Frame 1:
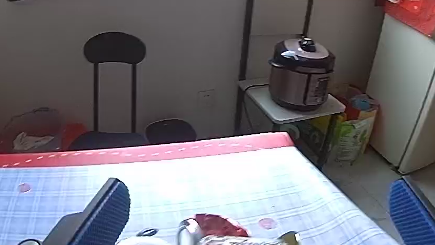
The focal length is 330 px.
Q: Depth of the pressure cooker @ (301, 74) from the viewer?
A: 1301 mm
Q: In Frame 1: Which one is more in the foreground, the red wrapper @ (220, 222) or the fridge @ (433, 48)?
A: the red wrapper
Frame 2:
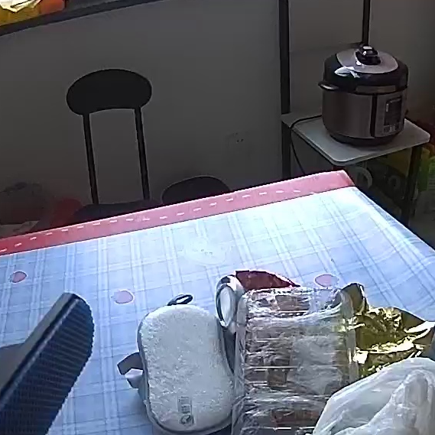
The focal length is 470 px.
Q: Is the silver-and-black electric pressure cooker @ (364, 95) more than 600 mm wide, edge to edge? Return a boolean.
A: false
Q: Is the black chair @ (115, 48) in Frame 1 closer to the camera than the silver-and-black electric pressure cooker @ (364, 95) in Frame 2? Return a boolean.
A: true
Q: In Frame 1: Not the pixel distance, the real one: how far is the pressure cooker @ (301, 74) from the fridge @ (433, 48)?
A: 704 mm
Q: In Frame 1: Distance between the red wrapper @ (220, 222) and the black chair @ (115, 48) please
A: 869 mm
